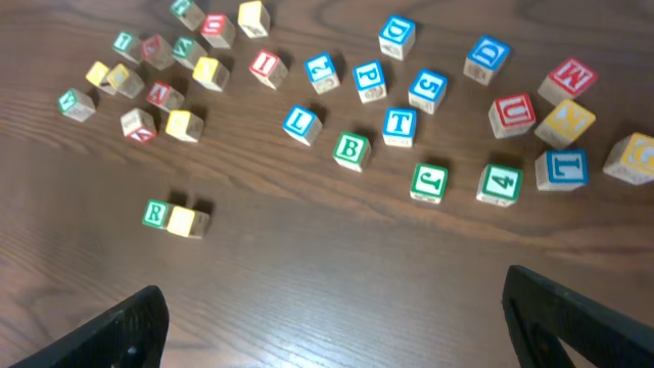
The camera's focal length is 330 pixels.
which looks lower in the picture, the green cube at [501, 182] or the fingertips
the fingertips
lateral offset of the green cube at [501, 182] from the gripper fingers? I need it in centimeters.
right: 16.0
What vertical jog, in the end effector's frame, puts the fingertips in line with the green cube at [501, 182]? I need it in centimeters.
down: 5.4
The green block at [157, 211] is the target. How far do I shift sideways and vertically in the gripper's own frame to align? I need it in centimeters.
left: 19.9, then down: 12.3
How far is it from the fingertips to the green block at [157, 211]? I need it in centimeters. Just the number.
35.6
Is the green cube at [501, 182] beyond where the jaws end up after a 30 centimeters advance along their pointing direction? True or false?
false
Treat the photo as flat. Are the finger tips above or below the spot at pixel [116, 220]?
below
